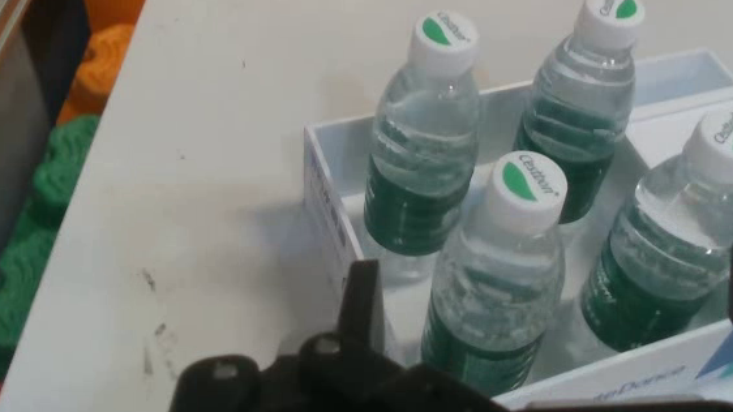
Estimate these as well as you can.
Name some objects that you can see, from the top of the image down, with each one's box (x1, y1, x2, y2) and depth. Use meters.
clear plastic water bottle: [363, 12, 480, 283]; 0.407 m
orange toy block: [59, 25, 134, 124]; 0.871 m
clear plastic water bottle: [421, 151, 567, 395]; 0.337 m

